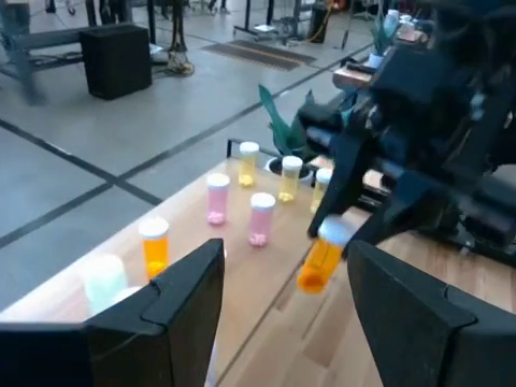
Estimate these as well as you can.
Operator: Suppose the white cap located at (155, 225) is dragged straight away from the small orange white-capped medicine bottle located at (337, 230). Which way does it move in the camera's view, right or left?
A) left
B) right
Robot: A
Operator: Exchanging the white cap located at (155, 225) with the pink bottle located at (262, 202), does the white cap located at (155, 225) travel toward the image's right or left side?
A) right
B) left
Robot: A
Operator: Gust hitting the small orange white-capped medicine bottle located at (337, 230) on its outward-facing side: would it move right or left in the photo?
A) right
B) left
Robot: B
